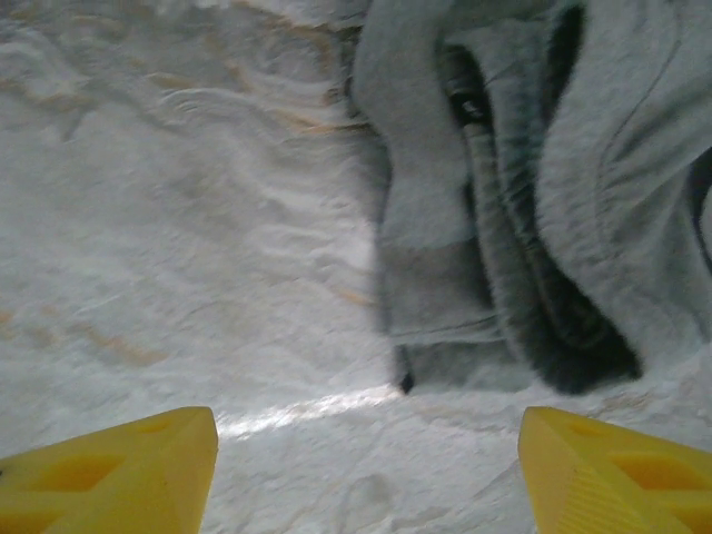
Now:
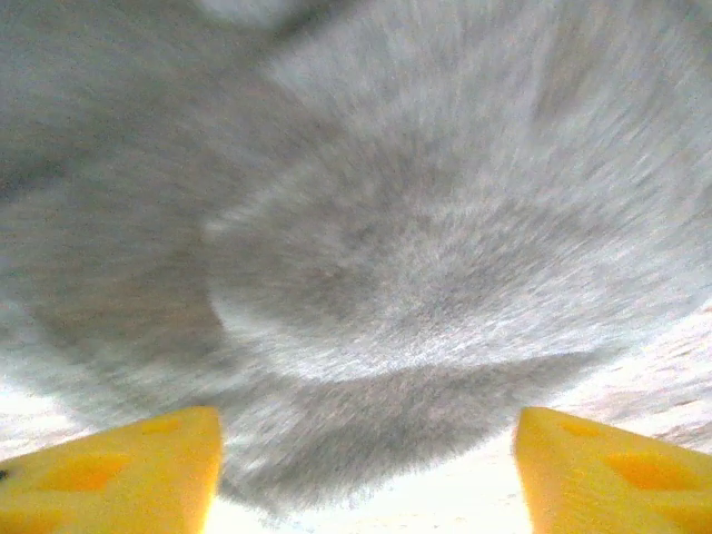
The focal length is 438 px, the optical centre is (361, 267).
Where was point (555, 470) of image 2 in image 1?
on the gripper
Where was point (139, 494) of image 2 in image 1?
on the gripper
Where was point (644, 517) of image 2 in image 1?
on the gripper
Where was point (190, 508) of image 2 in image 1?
on the gripper
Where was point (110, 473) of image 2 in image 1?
on the gripper
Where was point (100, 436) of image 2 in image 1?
on the gripper
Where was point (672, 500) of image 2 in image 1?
on the gripper
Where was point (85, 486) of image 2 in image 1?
on the gripper
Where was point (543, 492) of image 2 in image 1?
on the gripper
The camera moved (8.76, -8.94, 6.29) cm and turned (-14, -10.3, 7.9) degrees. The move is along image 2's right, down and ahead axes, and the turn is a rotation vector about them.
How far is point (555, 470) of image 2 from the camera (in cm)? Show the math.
Match in image 1: it moves with the camera, so can't triangulate
Depth ≈ 7.5 cm
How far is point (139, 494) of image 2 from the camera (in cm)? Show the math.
Match in image 1: it moves with the camera, so can't triangulate
Depth ≈ 6.3 cm
